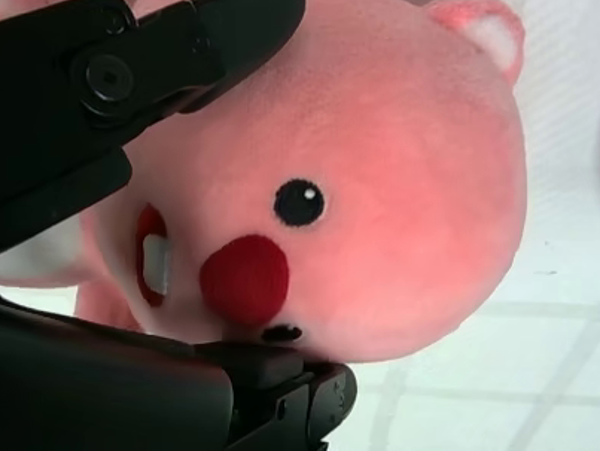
**Question:** What depth does the camera see the point at (164,34) at? Answer in cm.
**Answer:** 8.5 centimetres.

**Question:** Compare the point at (368,417) with the point at (270,12): which one is closer to the camera?
**Answer:** The point at (270,12).

**Question:** Tell me the distance from the viewpoint to the point at (472,125). Answer in cm.
**Answer:** 12.8 centimetres.

**Question:** depth of the point at (233,2)
Answer in cm.
**Answer:** 9.5 centimetres.

**Question:** Am I right that the point at (207,143) is closer to the camera than the point at (529,128), or not?
**Answer:** Yes.

**Question:** Next, the distance between the point at (368,417) and the point at (233,2). Answer in cm.
**Answer:** 32.9 centimetres.

**Question:** Give me the direct distance from the point at (270,12) to the point at (472,125). Answer in cm.
**Answer:** 5.2 centimetres.

